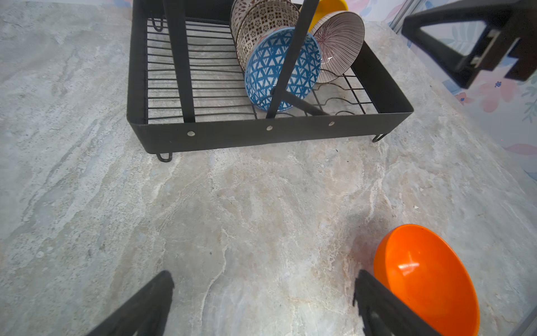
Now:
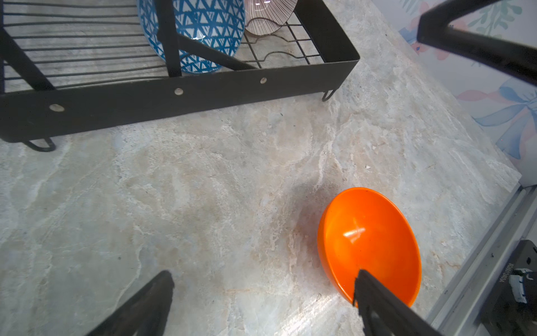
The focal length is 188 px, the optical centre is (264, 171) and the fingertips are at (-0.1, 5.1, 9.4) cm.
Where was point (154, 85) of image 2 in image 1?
[256, 123]
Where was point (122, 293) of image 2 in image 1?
[211, 283]
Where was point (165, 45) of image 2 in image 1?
[275, 98]
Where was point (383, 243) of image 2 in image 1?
[438, 281]
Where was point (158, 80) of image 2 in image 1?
[261, 120]
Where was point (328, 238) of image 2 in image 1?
[384, 267]
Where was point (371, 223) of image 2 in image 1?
[426, 260]
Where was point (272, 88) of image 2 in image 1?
[336, 130]
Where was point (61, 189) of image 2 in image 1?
[173, 192]
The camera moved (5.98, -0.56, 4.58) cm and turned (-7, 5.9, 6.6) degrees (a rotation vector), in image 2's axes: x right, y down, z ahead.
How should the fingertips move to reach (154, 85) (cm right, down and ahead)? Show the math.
In image 1: (256, 123)
Lens distortion: small
Without the rotation = (256, 123) rotated by (7, -5.9, -6.6) degrees = (229, 99)
Disparity in x = 229 - 154 = 75 px
Pixels from centre = 229 - 264 = -35 px
Depth = (focal length × move right - pixels from centre × move ahead) / disparity = (188 × 5.98 - (-35) × 4.58) / 75 = (1124.24 - (-160.3)) / 75 = 1284.54 / 75 = 17.1 cm
Right of the camera ≈ -9.9 cm
Down from the camera ≈ -7.3 cm
From the fingertips = (right, down, depth) - fingertips = (-9.9, -7.3, 17.1) - (-0.1, 5.1, 9.4) = (-9.8, -12.4, 7.7) cm
Between the fingers? no
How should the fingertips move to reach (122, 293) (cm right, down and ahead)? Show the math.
In image 1: (211, 283)
Lens distortion: small
Without the rotation = (211, 283) rotated by (7, -5.9, -6.6) degrees = (205, 263)
Disparity in x = 205 - 122 = 83 px
Pixels from centre = 205 - 264 = -59 px
Depth = (focal length × move right - pixels from centre × move ahead) / disparity = (188 × 5.98 - (-59) × 4.58) / 83 = (1124.24 - (-270.22)) / 83 = 1394.46 / 83 = 16.8 cm
Right of the camera ≈ -12.7 cm
Down from the camera ≈ 10.2 cm
From the fingertips = (right, down, depth) - fingertips = (-12.7, 10.2, 16.8) - (-0.1, 5.1, 9.4) = (-12.6, 5.1, 7.4) cm
Between the fingers? no
